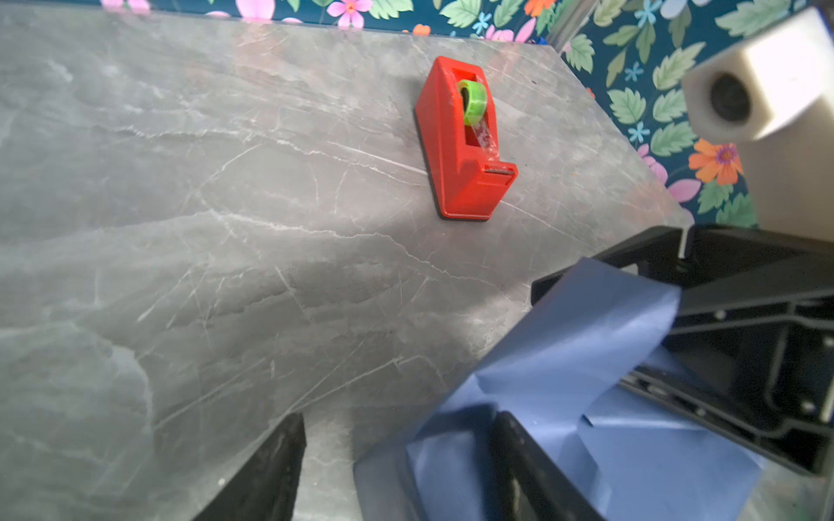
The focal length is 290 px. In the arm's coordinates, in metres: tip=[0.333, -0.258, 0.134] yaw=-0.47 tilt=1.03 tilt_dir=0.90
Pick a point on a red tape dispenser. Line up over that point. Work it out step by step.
Red tape dispenser: pixel (473, 179)
Going straight down, the gripper lands at: (340, 440)
Gap right in the image ≈ 0.092 m
Gap up in the image ≈ 0.190 m
Image right, in the arm's axes = (cos(yaw), sin(yaw)) = (cos(-0.47), sin(-0.47)) = (0.892, -0.453)
Image up, in the arm's axes = (-sin(yaw), cos(yaw)) = (0.453, 0.892)
Move = gap right × image right + gap up × image up = 0.092 × (0.892, -0.453) + 0.190 × (0.453, 0.892) = (0.168, 0.128) m
Goal = tip + move = (0.333, -0.258) + (0.168, 0.128) = (0.501, -0.130) m
Length of the move = √(0.168² + 0.128²) = 0.211 m
Lined up before the move (within 0.02 m)? 0.211 ≥ 0.02, so no
